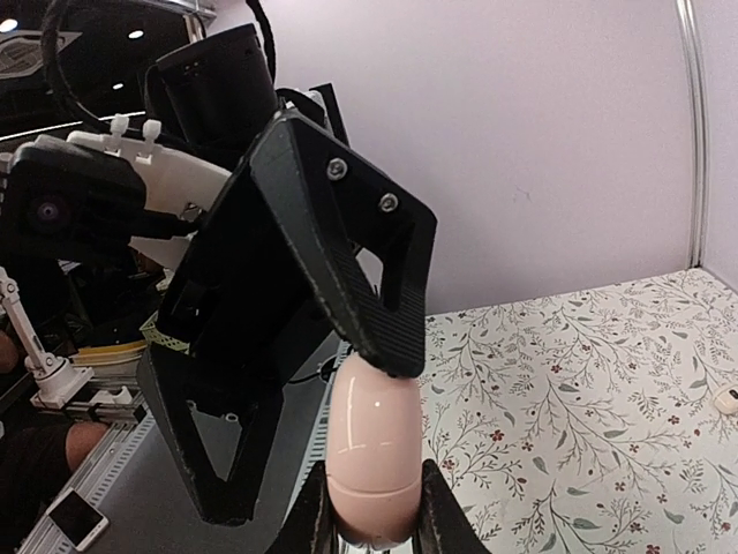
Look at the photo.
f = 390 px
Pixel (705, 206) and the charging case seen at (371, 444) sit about 98.8 cm from each other.
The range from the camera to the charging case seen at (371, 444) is 6.9 cm.
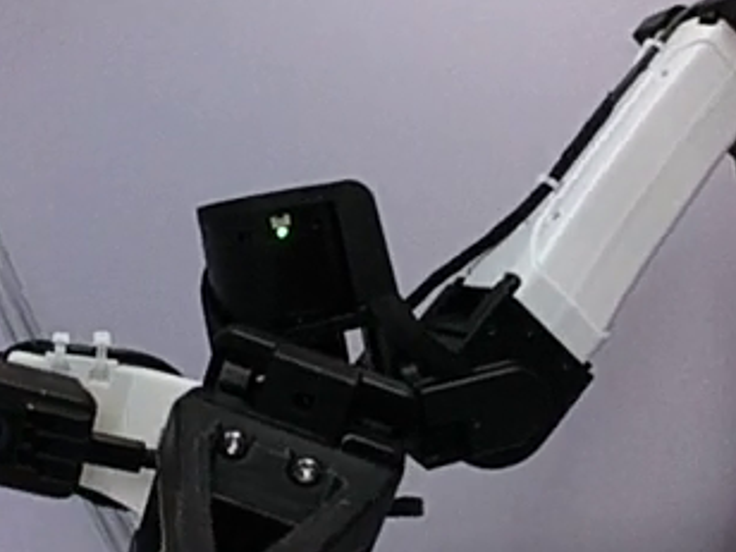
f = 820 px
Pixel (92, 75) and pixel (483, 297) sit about 61.0 cm from each other.
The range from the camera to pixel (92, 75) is 79.1 cm.
